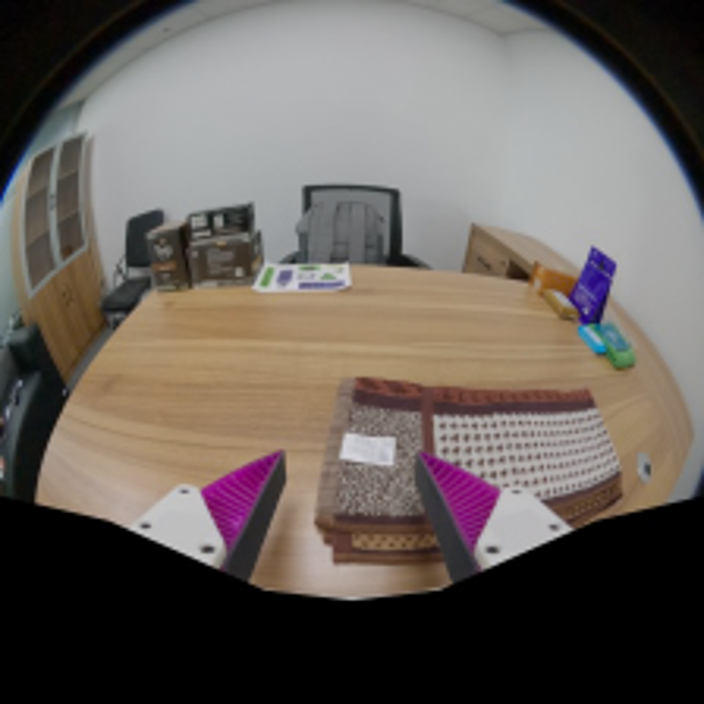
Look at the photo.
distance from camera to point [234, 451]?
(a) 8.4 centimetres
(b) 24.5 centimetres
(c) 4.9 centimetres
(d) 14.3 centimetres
b

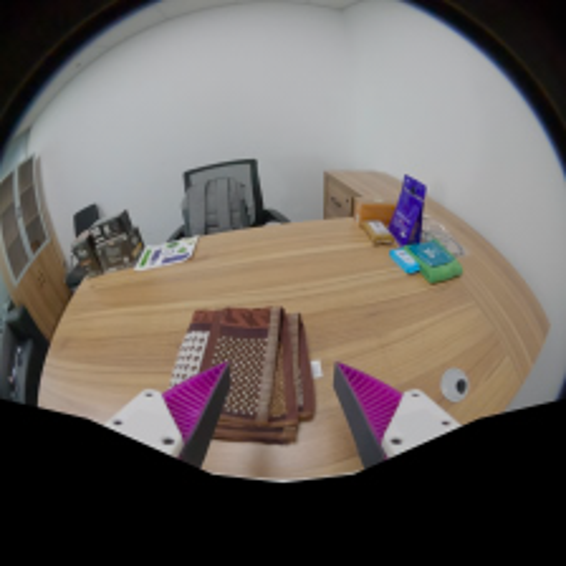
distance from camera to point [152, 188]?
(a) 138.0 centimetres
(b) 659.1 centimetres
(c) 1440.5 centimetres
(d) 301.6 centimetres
a

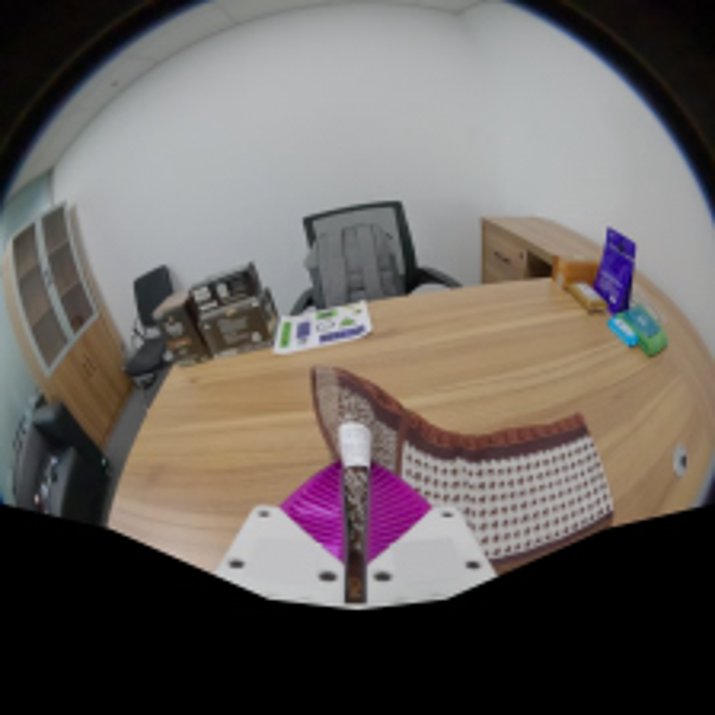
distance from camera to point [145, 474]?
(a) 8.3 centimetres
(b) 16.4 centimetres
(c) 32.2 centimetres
c

